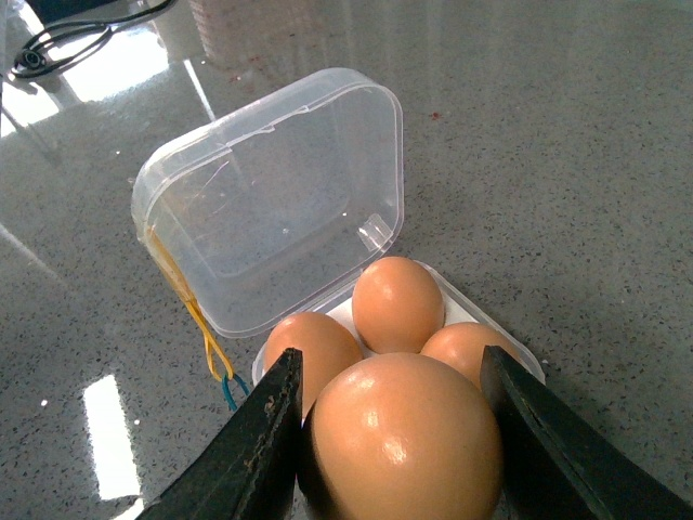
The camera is 193 mm above the floor.
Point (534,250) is 0 mm above the floor.
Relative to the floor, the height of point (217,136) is 130 mm.
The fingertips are 104 mm off the floor.
